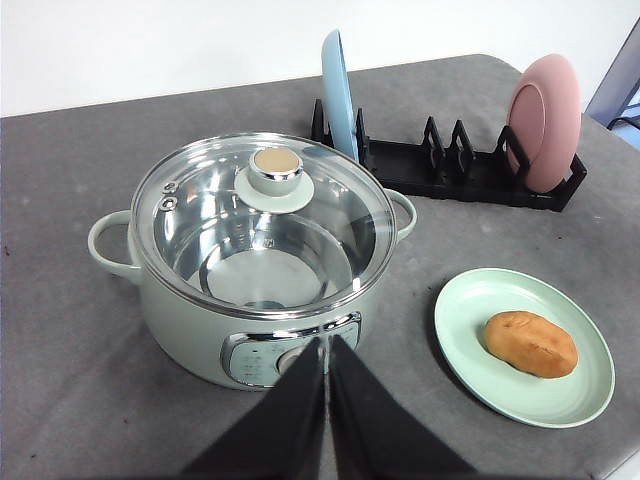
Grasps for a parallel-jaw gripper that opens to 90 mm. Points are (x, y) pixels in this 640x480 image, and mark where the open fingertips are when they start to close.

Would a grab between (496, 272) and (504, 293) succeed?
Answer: Yes

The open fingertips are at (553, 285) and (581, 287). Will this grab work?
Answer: No

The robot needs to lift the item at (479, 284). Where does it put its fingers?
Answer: [[577, 373], [623, 413]]

